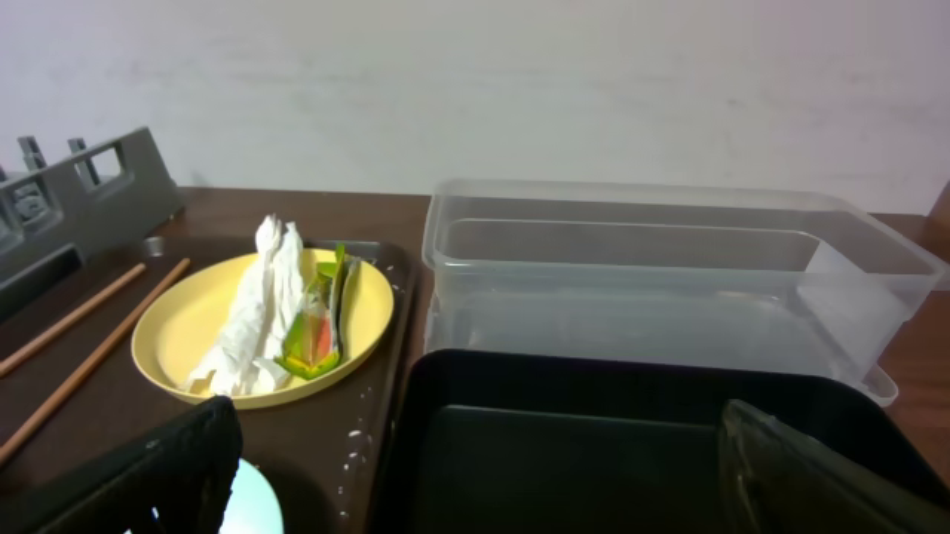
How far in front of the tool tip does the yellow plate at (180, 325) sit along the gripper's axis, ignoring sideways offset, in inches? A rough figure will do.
About 10 inches
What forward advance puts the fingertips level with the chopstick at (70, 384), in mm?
About 178 millimetres
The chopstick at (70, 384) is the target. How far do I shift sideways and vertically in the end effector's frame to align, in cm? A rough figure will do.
Left by 26 centimetres, down by 13 centimetres
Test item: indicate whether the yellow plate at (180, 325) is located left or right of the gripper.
Left
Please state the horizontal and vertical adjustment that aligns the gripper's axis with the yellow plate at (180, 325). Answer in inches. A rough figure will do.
Left by 9 inches, down by 5 inches
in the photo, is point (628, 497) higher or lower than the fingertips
Lower
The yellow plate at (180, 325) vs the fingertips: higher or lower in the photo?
Higher
